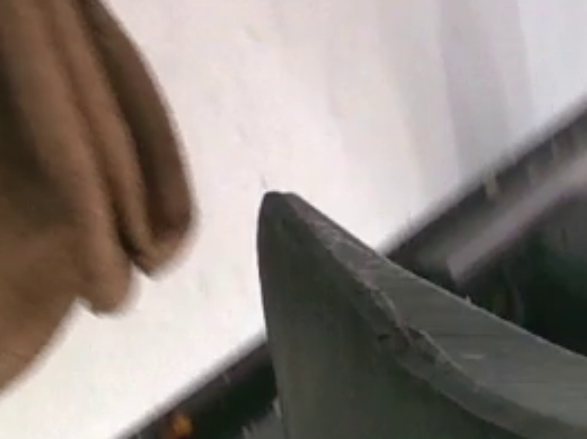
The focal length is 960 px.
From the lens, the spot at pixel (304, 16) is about 15.7 inches away.
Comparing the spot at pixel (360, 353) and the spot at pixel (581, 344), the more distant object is the spot at pixel (581, 344).
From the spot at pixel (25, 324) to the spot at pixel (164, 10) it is 4.7 inches.
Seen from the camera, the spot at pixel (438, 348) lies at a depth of 3.6 inches.
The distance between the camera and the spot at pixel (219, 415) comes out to 14.5 inches.
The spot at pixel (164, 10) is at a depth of 13.0 inches.
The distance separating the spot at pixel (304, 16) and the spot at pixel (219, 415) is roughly 6.4 inches.
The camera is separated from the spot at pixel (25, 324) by 11.1 inches.
